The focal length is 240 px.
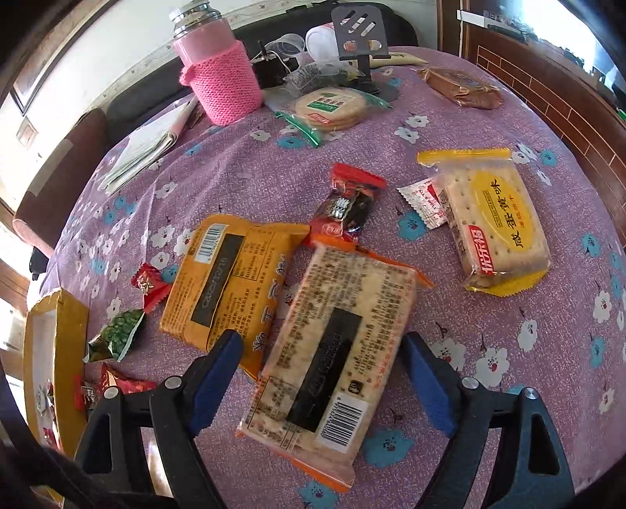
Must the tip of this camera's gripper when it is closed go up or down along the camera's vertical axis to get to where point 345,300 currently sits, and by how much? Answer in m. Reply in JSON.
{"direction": "up", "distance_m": 0.022}

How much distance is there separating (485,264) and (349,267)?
7.4 cm

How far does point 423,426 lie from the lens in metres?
0.10

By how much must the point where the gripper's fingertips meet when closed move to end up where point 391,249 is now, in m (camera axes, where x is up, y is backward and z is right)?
(0.048, -0.011, 0.042)

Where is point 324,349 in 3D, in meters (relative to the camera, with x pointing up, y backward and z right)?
(-0.035, -0.103, 0.003)

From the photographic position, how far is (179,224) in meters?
0.18

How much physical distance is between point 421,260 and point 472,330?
0.05 m

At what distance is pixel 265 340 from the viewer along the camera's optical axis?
0.401 ft

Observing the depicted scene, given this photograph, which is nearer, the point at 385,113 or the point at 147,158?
the point at 385,113

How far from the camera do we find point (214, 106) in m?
0.22

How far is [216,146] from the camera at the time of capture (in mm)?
222

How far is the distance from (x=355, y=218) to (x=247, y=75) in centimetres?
23.3

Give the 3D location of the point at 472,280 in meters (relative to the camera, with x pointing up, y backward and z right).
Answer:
(-0.006, -0.112, 0.083)

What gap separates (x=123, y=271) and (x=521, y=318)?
12.76 inches

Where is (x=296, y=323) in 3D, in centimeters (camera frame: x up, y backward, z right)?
(-2.5, -10.9, -1.0)

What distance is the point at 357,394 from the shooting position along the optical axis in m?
0.09

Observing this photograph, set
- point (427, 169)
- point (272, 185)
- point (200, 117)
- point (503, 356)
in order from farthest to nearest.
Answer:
1. point (200, 117)
2. point (272, 185)
3. point (427, 169)
4. point (503, 356)

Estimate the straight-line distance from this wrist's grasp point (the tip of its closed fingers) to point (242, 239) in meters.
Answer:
0.07

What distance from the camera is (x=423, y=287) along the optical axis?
0.13m

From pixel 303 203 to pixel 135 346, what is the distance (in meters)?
0.17

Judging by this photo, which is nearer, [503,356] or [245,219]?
[503,356]

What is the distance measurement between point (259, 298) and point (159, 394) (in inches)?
2.86

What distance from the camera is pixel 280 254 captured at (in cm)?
13.5

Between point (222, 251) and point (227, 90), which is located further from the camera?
point (227, 90)

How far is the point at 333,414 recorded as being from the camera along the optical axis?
0.296 ft

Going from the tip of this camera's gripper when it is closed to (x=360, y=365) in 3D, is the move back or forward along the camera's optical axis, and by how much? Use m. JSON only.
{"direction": "back", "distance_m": 0.032}

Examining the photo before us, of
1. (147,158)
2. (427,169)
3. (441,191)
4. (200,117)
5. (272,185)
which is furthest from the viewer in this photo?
(200,117)
